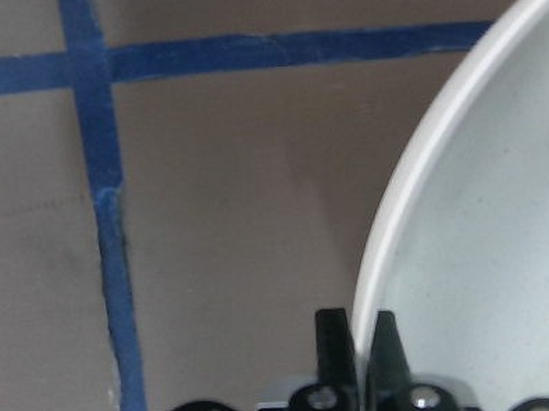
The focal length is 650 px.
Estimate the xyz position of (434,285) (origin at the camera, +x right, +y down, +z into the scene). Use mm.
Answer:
(40, 20, 162)

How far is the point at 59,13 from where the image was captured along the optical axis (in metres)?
0.170

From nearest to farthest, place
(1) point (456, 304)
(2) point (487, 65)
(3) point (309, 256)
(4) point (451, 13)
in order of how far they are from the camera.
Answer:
1. (2) point (487, 65)
2. (1) point (456, 304)
3. (4) point (451, 13)
4. (3) point (309, 256)

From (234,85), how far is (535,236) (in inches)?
3.71

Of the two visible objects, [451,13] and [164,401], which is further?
[164,401]

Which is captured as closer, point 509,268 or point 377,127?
point 509,268

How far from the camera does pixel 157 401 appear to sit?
230mm

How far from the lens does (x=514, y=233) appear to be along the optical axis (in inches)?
6.63

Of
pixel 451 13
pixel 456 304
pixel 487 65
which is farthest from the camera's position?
pixel 451 13

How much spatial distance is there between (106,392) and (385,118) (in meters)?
0.130

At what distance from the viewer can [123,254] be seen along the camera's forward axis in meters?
0.203

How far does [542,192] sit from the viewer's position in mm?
166

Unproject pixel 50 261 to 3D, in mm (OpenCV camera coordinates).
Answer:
(-67, 17, 199)

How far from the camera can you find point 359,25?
19.0 cm

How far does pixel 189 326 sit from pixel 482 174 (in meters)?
0.113

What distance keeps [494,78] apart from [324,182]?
81 millimetres

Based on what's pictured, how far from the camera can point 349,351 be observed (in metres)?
0.134

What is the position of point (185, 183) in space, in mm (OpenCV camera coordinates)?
(-27, -7, 198)

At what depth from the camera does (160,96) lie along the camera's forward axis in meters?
0.186

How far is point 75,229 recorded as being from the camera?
0.644 ft

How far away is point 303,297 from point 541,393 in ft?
0.267

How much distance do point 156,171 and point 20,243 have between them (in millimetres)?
45

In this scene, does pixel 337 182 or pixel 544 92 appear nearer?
pixel 544 92
